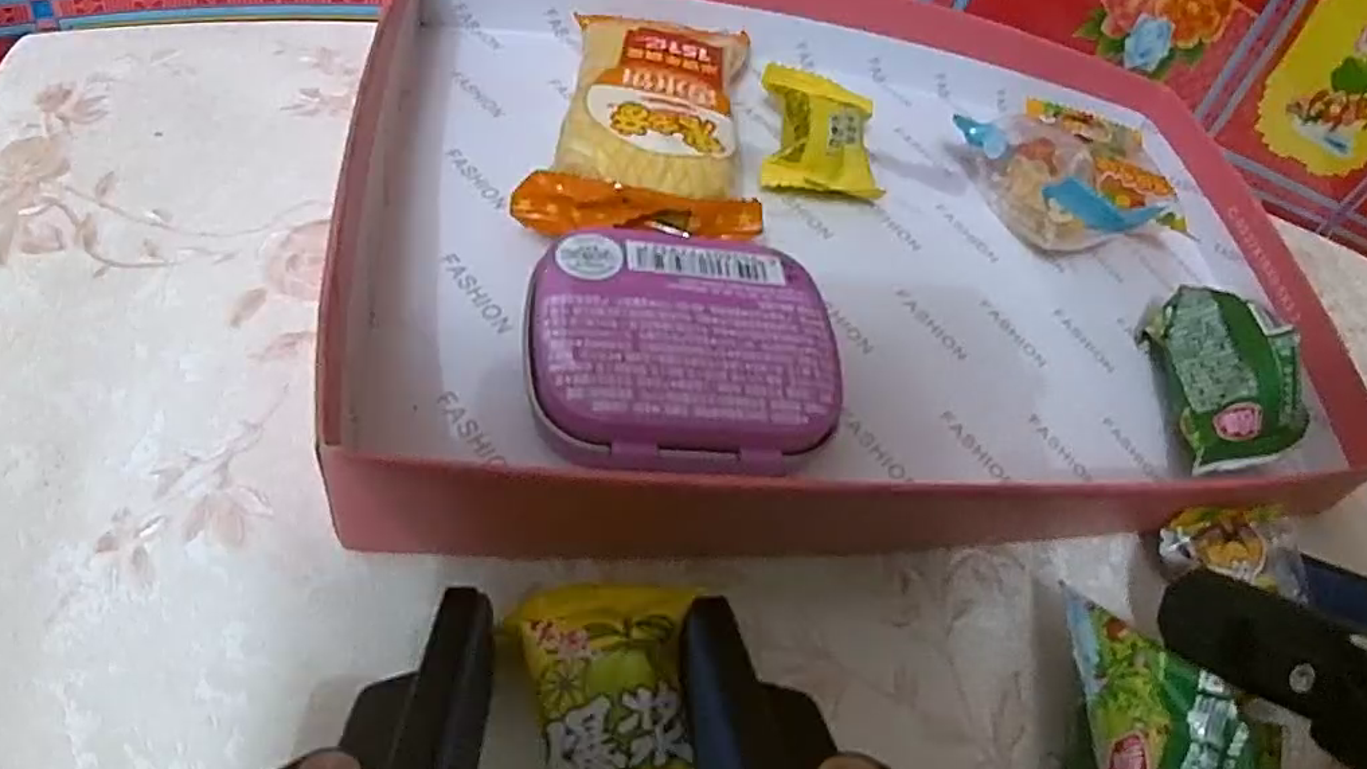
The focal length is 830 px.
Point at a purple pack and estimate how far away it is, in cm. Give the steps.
Pixel: (675, 352)
Endpoints: (527, 345), (838, 356)
Size in pixels = sqrt((838 - 527)^2 + (356 - 345)^2) = 311 px
Physical size ≈ 5.8 cm
Depth = focal length * physical size / size in pixels = 830 * 5.8 / 311 = 15.5 cm
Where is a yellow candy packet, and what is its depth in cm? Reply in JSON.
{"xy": [600, 650], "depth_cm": 11.4}
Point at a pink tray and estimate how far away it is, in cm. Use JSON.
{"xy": [444, 413], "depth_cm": 15.0}
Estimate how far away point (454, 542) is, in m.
0.130
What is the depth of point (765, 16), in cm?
23.1
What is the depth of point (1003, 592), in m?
0.148
